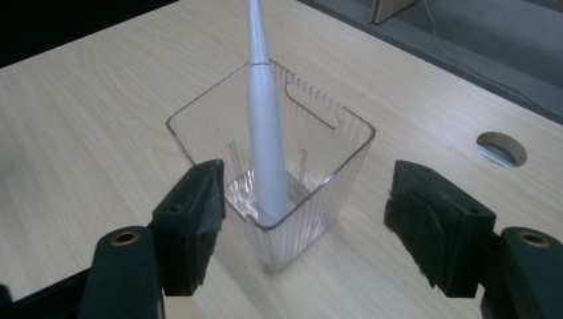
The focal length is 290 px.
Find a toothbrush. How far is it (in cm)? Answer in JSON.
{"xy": [266, 133], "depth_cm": 20.8}
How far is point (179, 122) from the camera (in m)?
0.20
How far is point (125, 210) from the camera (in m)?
0.27
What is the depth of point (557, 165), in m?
0.30
